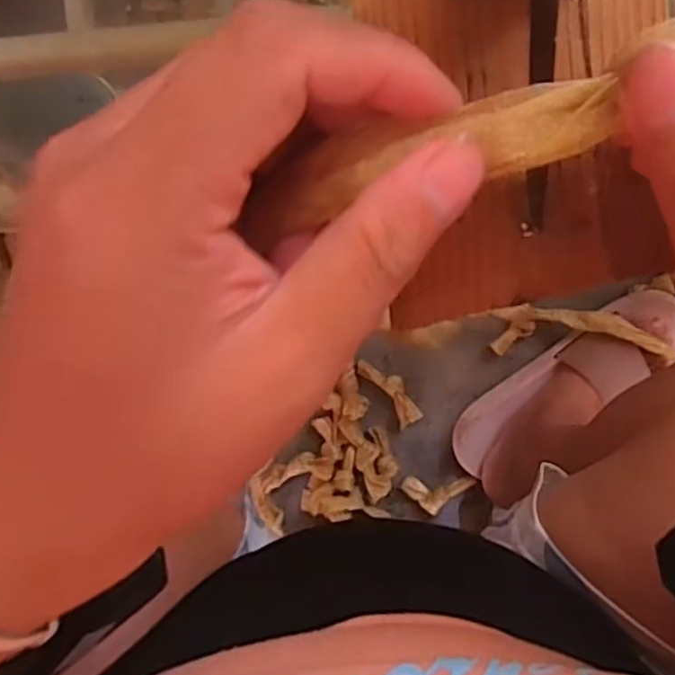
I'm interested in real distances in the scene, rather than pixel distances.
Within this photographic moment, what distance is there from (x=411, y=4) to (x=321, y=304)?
0.313ft

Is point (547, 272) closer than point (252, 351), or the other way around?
point (252, 351)

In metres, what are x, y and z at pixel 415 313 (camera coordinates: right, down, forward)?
(0.023, -0.008, 0.186)

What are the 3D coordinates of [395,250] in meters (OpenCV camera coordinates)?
(0.012, -0.018, 0.129)

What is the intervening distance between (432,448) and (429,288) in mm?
527

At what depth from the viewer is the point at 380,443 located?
0.688 metres

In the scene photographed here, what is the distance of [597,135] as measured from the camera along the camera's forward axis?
134mm

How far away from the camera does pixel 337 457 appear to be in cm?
68.6

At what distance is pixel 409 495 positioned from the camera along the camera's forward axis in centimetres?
69.1

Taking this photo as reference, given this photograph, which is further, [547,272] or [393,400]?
[393,400]

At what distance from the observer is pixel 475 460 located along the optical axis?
0.661 meters

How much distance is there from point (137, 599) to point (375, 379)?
1.383ft

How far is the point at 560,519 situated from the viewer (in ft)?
1.237

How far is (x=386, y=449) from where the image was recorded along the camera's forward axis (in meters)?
0.688

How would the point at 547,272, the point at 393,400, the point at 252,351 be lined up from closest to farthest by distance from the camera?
the point at 252,351
the point at 547,272
the point at 393,400

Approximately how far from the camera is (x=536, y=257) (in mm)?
178

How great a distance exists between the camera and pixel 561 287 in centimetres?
18.0

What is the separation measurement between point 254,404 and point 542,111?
0.278 ft

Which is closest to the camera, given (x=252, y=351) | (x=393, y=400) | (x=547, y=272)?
(x=252, y=351)

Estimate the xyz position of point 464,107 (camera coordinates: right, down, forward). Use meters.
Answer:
(0.028, -0.050, 0.132)

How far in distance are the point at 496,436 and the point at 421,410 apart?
80mm
